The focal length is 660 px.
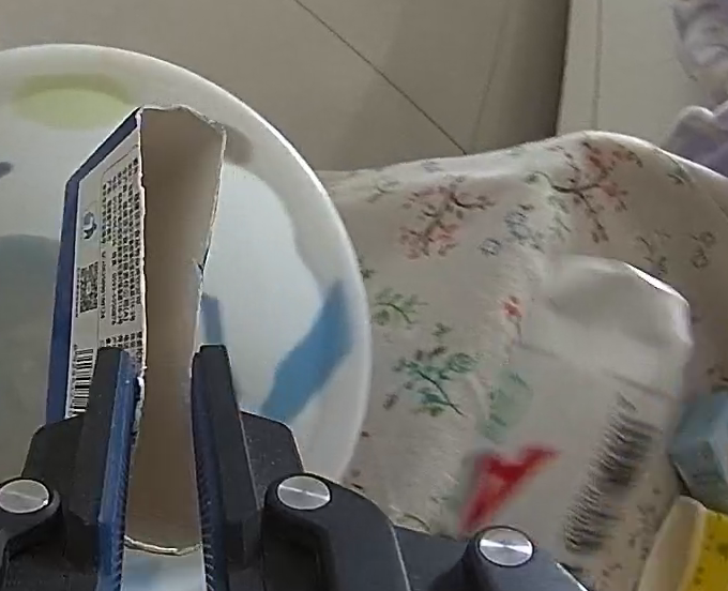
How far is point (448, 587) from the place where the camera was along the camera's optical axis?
7.6 centimetres

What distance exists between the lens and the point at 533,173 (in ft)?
1.047

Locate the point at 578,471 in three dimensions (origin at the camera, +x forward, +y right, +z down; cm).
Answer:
(30.2, 10.8, 8.6)

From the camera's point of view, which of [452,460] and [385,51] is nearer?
[452,460]

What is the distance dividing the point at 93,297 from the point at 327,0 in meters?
0.663

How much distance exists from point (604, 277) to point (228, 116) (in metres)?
0.216

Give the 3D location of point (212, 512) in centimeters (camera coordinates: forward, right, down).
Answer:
(8.1, -1.8, 2.8)

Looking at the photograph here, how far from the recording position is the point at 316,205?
9.38 inches

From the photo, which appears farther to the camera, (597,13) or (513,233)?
(597,13)

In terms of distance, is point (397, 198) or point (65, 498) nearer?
point (65, 498)

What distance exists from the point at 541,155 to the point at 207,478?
0.284 metres

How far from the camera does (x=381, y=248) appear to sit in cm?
33.6

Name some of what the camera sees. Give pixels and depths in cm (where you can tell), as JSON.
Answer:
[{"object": "yellow packet", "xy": [709, 581]}, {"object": "floral cloth", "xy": [505, 249], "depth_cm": 29.0}]

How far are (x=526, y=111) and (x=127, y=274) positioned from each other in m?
0.867

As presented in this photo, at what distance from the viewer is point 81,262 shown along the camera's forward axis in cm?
14.0

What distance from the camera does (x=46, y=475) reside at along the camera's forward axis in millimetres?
81

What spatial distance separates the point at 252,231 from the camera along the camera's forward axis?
24.8 centimetres

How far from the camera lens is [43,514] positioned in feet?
0.232
